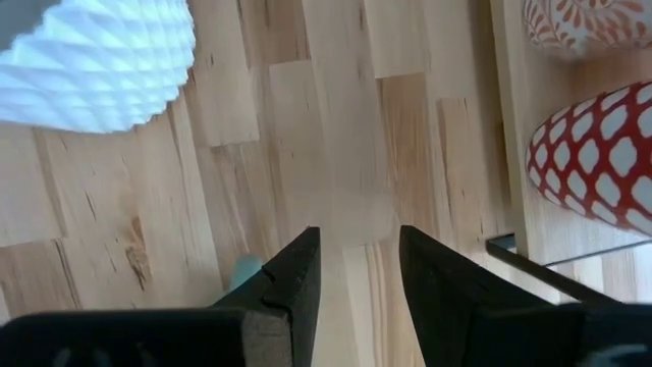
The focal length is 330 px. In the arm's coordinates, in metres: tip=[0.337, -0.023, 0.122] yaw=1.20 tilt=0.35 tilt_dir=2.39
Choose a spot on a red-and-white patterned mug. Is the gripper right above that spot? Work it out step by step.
Red-and-white patterned mug: at (578, 29)
Where the gripper would land: (322, 203)
Offset right in the picture: about 0.125 m
Offset up in the picture: about 0.098 m
Picture right, in the arm's axes = (cos(yaw), sin(yaw)) = (cos(1.20), sin(1.20)) = (0.362, 0.932)
Picture up, in the arm's axes = (-sin(yaw), cos(yaw)) = (-0.932, 0.362)
Move = offset right * picture right + offset up * picture up = 0.125 * (0.362, 0.932) + 0.098 * (-0.932, 0.362) = (-0.046, 0.152) m
New position = tip + move = (0.337, -0.023) + (-0.046, 0.152) = (0.291, 0.129) m
Length of the move = sqrt((-0.046)^2 + 0.152^2) = 0.159 m
Lined up (within 0.02 m)? 0.159 >= 0.02, so no
